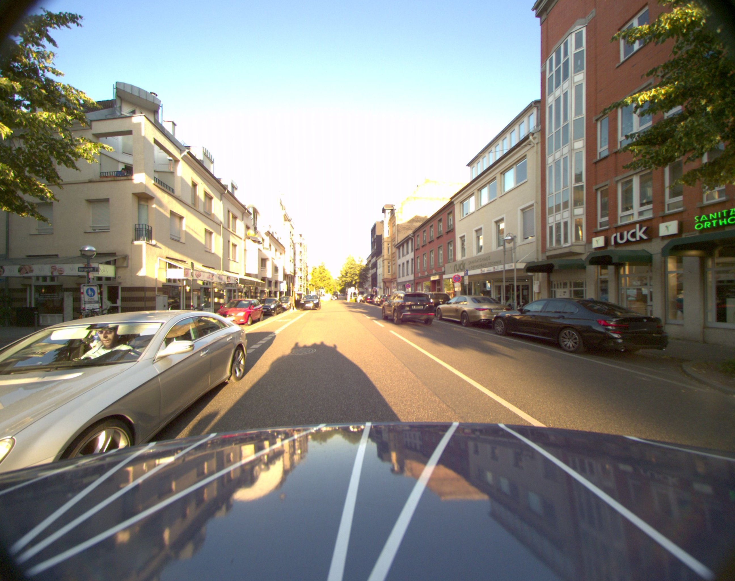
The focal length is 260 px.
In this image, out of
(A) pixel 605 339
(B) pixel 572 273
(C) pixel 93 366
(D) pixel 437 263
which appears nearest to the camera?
(C) pixel 93 366

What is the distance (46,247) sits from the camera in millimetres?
13382

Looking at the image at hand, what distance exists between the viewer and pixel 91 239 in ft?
42.8

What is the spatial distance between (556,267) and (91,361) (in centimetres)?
1376

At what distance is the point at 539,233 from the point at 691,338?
7.34m

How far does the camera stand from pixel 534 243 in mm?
13778

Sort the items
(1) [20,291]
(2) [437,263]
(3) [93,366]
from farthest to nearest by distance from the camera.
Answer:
1. (2) [437,263]
2. (1) [20,291]
3. (3) [93,366]

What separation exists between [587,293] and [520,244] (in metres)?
4.79

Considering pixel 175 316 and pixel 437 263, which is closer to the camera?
pixel 175 316

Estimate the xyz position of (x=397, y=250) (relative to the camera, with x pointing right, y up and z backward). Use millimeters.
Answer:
(4836, 7360, -44077)

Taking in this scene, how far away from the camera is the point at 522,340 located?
9081mm

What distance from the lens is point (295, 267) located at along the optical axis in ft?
205

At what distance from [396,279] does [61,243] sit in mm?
37558

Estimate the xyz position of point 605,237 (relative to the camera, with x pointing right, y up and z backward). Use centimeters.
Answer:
(931, 222, -1017)

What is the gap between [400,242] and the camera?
3956cm

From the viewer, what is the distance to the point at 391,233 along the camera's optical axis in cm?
4832

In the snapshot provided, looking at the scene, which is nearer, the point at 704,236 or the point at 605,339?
the point at 605,339

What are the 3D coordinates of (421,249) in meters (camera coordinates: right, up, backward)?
(6.53, 5.42, -31.90)

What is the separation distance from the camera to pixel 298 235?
62.9 metres

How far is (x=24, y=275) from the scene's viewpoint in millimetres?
12012

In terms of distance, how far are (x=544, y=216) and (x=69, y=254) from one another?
79.9 feet

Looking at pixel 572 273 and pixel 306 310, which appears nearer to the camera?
pixel 572 273

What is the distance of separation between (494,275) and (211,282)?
18.4 metres
